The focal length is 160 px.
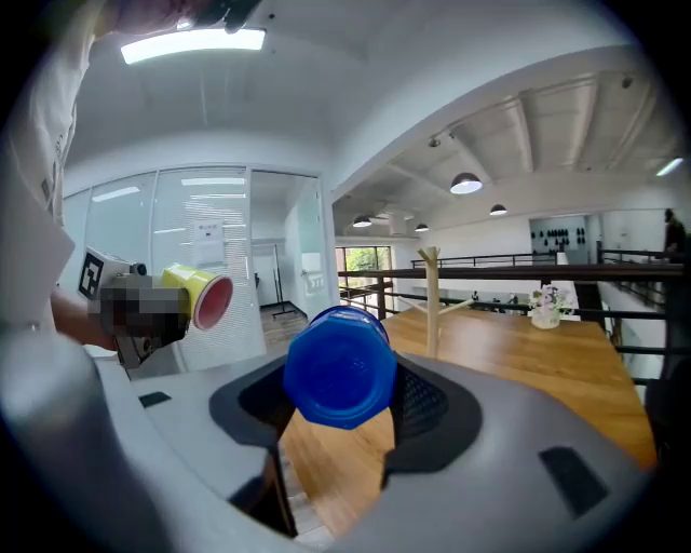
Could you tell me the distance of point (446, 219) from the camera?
6331mm

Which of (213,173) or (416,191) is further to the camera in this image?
(416,191)

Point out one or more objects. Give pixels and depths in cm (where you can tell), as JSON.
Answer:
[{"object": "yellow cup", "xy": [201, 296], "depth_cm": 14.0}, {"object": "blue cup", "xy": [339, 367]}, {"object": "mug tree", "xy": [432, 300], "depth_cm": 27.8}]

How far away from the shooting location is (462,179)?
2.073m

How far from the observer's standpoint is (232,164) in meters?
1.479

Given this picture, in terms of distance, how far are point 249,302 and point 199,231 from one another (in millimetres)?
964

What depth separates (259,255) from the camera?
4.157 meters

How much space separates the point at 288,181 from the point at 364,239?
15.257 feet

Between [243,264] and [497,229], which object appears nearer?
[243,264]

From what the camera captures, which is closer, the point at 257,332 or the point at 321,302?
the point at 257,332

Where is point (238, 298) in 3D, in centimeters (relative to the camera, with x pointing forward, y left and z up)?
(158.5, 120.4, -27.7)

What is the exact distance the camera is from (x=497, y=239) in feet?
16.374

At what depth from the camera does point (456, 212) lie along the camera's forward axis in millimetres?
5939

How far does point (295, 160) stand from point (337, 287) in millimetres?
1876

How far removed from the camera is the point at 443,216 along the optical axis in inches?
252.38

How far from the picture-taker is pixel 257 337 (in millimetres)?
1676

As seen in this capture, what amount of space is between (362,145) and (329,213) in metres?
0.978

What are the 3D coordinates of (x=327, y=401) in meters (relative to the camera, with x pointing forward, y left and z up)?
(0.079, 0.012, -0.073)
